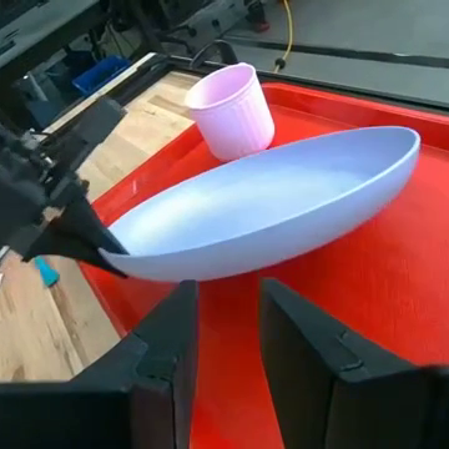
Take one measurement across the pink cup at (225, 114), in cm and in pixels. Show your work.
Real span: about 7.9 cm
Endpoints: (197, 125), (264, 101)
Apparent span = sqrt((264 - 197)^2 + (125 - 101)^2) = 71 px
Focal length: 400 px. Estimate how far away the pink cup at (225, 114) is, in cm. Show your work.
Distance from the camera = focal length * real span / apparent span = 400 * 7.9 / 71 = 44.5 cm
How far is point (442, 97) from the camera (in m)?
1.780
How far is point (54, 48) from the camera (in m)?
1.031
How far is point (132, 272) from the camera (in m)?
0.273
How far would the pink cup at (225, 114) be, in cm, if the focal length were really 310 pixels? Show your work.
Distance from the camera = focal length * real span / apparent span = 310 * 7.9 / 71 = 34.5 cm
